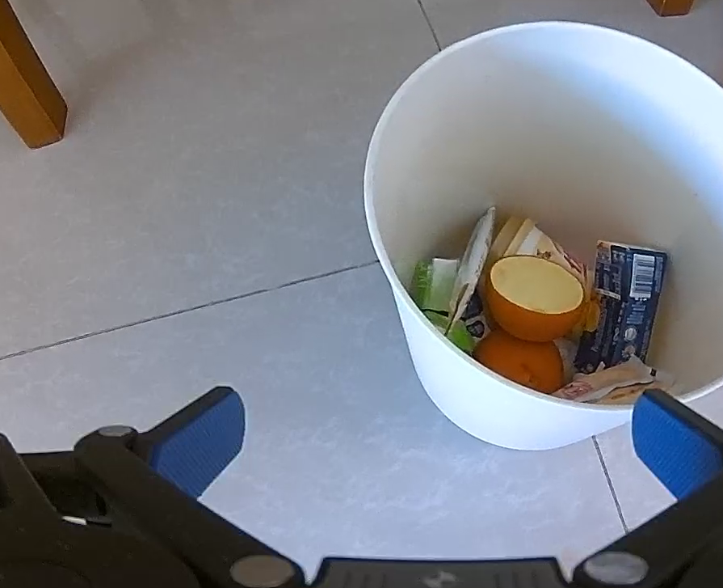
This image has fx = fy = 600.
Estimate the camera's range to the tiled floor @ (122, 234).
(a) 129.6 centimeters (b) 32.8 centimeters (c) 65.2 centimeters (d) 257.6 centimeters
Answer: c
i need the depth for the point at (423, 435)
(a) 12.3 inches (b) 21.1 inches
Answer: b
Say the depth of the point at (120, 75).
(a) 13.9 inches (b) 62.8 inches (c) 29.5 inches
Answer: c
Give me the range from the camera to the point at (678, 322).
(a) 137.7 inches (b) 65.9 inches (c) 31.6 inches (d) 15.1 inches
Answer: d
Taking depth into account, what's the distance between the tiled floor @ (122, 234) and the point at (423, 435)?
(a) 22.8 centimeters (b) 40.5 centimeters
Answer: b
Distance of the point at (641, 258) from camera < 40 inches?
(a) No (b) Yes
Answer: b
